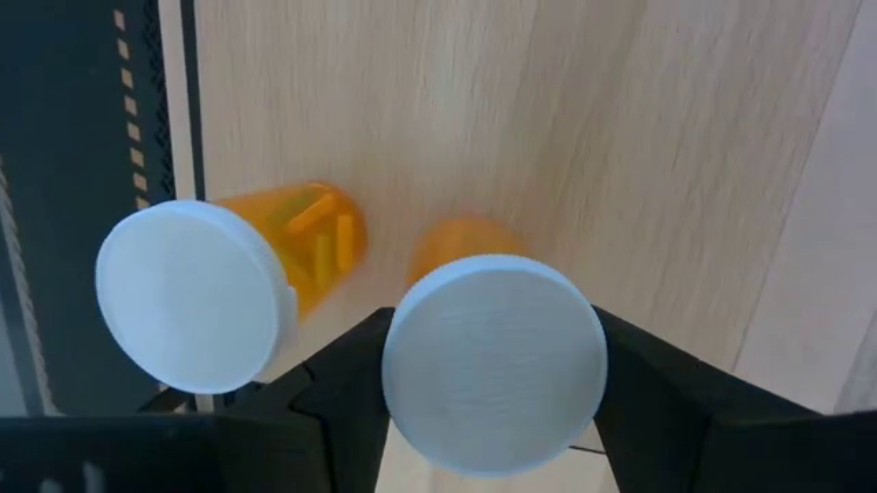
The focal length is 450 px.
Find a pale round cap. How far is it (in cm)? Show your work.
Location: (196, 296)
Edge pixels: (121, 222), (265, 365)
Size in pixels = sqrt((265 - 121)^2 + (365 - 222)^2) = 203 px
Real size: about 4.2 cm
Distance = focal length * real size / size in pixels = 450 * 4.2 / 203 = 9.3 cm
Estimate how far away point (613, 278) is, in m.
0.149
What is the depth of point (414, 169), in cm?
14.8
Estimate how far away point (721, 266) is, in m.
0.142
